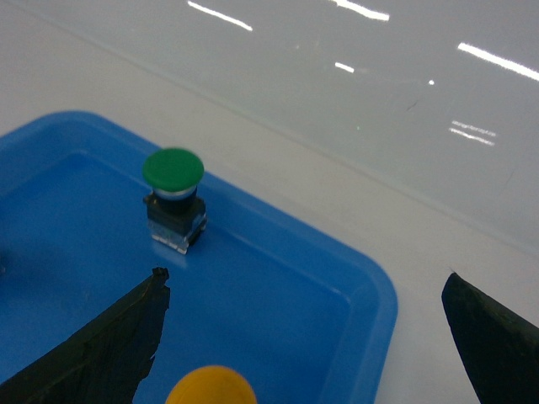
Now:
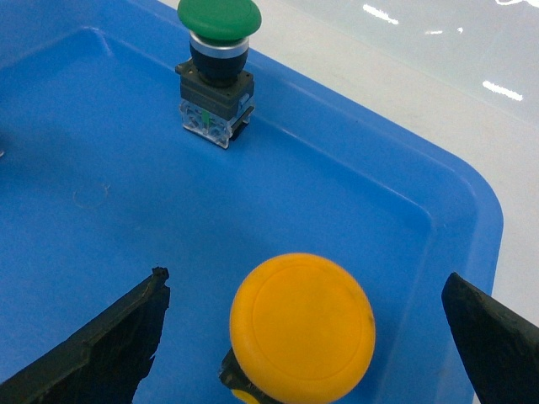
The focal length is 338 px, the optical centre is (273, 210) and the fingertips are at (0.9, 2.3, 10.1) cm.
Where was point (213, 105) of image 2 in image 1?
[172, 226]
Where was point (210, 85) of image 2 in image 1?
[168, 212]
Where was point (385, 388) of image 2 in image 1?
out of view
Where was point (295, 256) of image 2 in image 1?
[208, 369]
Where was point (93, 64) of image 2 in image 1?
[80, 182]
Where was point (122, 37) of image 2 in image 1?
[104, 158]
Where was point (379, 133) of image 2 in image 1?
[304, 239]
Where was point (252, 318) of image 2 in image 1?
out of view
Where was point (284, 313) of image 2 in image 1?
out of view
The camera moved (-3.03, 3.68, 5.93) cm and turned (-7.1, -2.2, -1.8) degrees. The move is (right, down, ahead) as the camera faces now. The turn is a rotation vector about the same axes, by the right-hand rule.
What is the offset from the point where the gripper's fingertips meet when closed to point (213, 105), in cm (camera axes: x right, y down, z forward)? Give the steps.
In image 1: (172, 226)
Lens distortion: small
Without the rotation = (172, 226) rotated by (7.1, 2.2, 1.8) degrees = (186, 181)
Disparity in y = 181 - 105 = 76 px
Pixels from centre = 181 - 210 = -29 px
Depth = (focal length * move down - pixels from centre * move ahead) / disparity = (338 * 3.68 - (-29) * 5.93) / 76 = (1243.84 - (-171.97)) / 76 = 1415.81 / 76 = 18.6 cm
Right of the camera = (x - centre x) * depth / focal length = (213 - 273) * 18.6 / 338 = -3.3 cm
Down from the camera = (y - centre y) * depth / focal length = (105 - 210) * 18.6 / 338 = -5.8 cm
From the fingertips = (right, down, depth) - fingertips = (-3.3, -5.8, 18.6) - (0.9, 2.3, 10.1) = (-4.2, -8.1, 8.5) cm
Is that point where the fingertips would close? no
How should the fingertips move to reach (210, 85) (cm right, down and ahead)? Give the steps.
In image 1: (168, 212)
Lens distortion: small
Without the rotation = (168, 212) rotated by (7.1, 2.2, 1.8) degrees = (182, 167)
Disparity in y = 167 - 85 = 82 px
Pixels from centre = 167 - 210 = -43 px
Depth = (focal length * move down - pixels from centre * move ahead) / disparity = (338 * 3.68 - (-43) * 5.93) / 82 = (1243.84 - (-254.99)) / 82 = 1498.83 / 82 = 18.3 cm
Right of the camera = (x - centre x) * depth / focal length = (210 - 273) * 18.3 / 338 = -3.4 cm
Down from the camera = (y - centre y) * depth / focal length = (85 - 210) * 18.3 / 338 = -6.8 cm
From the fingertips = (right, down, depth) - fingertips = (-3.4, -6.8, 18.3) - (0.9, 2.3, 10.1) = (-4.3, -9.1, 8.2) cm
Is that point where the fingertips would close? no
